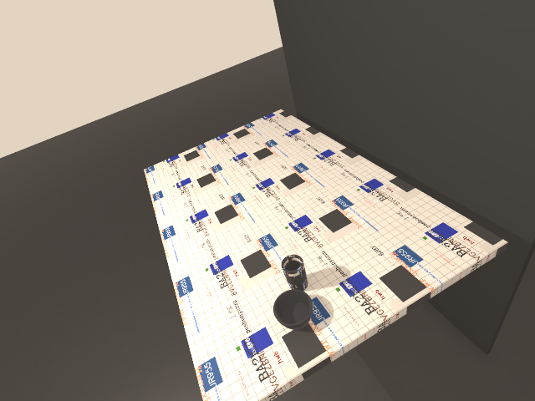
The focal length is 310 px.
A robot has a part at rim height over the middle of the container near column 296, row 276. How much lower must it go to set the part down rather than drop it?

7.6 cm

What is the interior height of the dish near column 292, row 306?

3.1 cm

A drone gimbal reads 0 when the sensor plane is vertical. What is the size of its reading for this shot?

38 degrees

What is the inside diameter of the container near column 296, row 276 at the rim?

4.0 cm

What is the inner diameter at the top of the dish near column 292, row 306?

7.6 cm

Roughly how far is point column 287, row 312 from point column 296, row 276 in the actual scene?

8.2 cm

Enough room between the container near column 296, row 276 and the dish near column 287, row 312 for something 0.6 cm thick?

yes

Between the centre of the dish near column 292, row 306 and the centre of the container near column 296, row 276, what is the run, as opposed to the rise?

7.6 cm

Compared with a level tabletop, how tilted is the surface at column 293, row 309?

0 degrees

